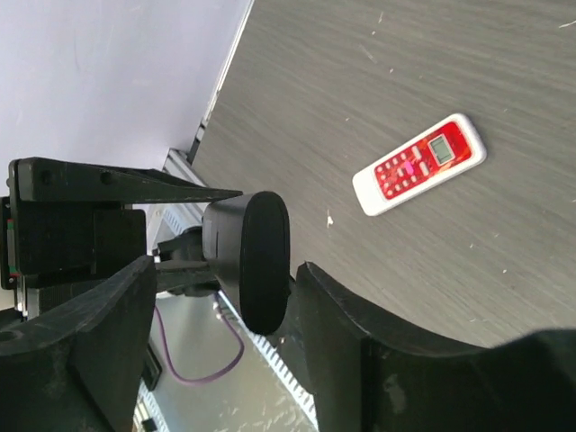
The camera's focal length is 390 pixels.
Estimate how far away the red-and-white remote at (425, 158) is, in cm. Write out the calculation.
Physical span ≈ 13.4 cm
Edges: (356, 194), (477, 133)
Apparent span = √((477 − 356)² + (194 − 133)²) = 136 px
Depth = focal length × physical span / apparent span = 390 × 13.4 / 136 = 38.4 cm
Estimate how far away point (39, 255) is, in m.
0.20
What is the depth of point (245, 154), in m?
0.62
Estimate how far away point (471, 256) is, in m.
0.37
